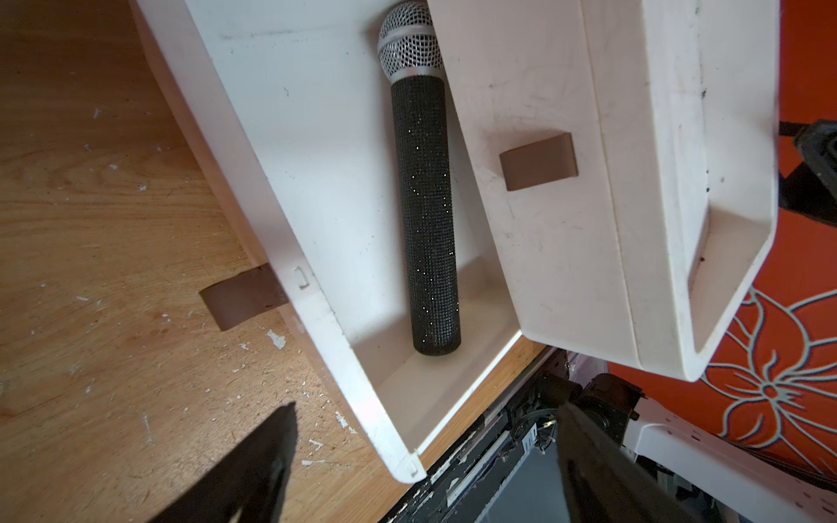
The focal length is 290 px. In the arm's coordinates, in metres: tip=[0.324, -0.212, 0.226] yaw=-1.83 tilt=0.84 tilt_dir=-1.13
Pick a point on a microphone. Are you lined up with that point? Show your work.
Microphone: at (426, 217)
Going straight down, the gripper lands at: (338, 368)
Gap right in the image ≈ 0.076 m
Gap up in the image ≈ 0.079 m
Image right, in the arm's axes = (cos(yaw), sin(yaw)) = (cos(-1.83), sin(-1.83)) = (-0.256, -0.967)
Image up, in the arm's axes = (-sin(yaw), cos(yaw)) = (0.967, -0.256)
Move = gap right · image right + gap up · image up = 0.076 · (-0.256, -0.967) + 0.079 · (0.967, -0.256) = (0.057, -0.094) m
New position = tip + move = (0.324, -0.212) + (0.057, -0.094) = (0.381, -0.306) m
Distance to move = √(0.057² + (-0.094)²) = 0.110 m
Lined up (within 0.02 m)? 0.110 ≥ 0.02, so no
